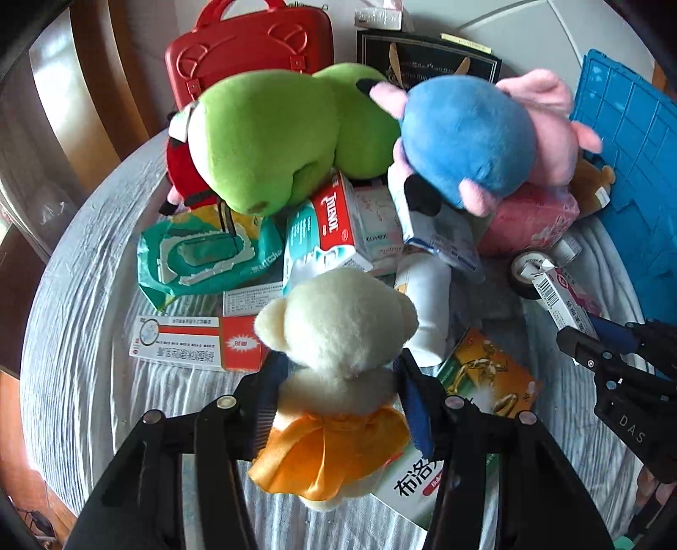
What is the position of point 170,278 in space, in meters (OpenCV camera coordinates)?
(-0.165, -0.007, 0.219)

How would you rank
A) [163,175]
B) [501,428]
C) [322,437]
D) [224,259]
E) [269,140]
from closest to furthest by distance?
1. [501,428]
2. [322,437]
3. [269,140]
4. [224,259]
5. [163,175]

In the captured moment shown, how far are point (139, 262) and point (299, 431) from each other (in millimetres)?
255

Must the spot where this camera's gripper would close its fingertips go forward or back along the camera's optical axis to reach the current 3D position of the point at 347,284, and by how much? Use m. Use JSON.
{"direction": "back", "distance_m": 0.029}

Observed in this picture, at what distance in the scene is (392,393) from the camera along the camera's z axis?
10.1 cm

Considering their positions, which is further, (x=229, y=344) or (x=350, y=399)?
(x=229, y=344)

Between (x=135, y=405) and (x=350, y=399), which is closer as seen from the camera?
(x=350, y=399)

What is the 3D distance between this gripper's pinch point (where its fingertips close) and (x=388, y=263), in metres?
0.096

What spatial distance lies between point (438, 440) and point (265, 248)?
216 mm

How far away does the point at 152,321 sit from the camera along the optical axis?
0.229 metres

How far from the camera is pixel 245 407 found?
78mm

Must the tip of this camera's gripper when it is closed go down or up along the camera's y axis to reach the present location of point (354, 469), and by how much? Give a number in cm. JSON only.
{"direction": "down", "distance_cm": 3.9}

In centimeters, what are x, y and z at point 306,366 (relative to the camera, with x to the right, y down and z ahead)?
(-1.2, 3.2, 9.9)

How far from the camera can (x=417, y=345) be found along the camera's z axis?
0.530 feet

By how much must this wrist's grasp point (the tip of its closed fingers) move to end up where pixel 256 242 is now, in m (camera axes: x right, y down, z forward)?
(-0.080, -0.077, 0.115)

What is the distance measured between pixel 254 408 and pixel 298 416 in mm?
22

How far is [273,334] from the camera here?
0.100 metres

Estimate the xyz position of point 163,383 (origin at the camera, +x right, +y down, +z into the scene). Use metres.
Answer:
(-0.172, 0.097, 0.202)

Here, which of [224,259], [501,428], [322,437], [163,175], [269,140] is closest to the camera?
[501,428]

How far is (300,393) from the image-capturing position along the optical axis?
9.5 cm

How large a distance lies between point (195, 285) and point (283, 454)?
7.77 inches

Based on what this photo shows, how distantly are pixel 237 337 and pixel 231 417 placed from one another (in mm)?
155

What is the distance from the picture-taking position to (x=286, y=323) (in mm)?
100

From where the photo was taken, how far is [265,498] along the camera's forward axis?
0.508 feet

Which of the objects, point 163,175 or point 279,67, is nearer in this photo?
point 279,67

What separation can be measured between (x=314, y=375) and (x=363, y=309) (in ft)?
0.103

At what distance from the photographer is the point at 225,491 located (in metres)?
0.044
